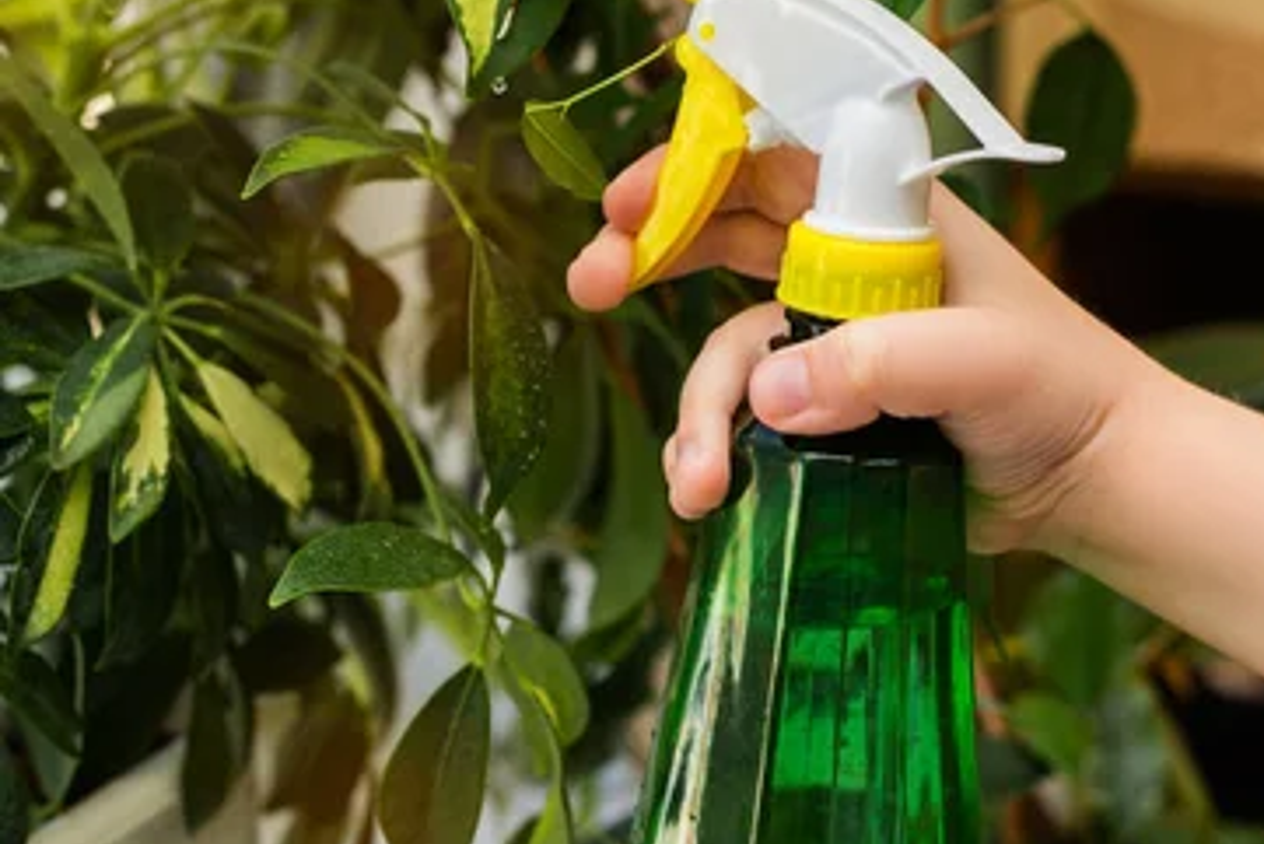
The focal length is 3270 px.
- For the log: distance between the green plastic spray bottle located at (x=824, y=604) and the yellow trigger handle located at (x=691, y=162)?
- 0.095 meters.
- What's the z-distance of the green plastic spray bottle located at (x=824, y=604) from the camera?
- 0.669 meters.
